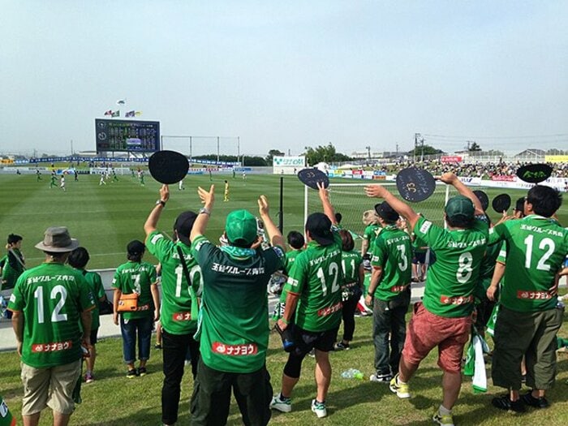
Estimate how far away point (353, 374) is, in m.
5.062
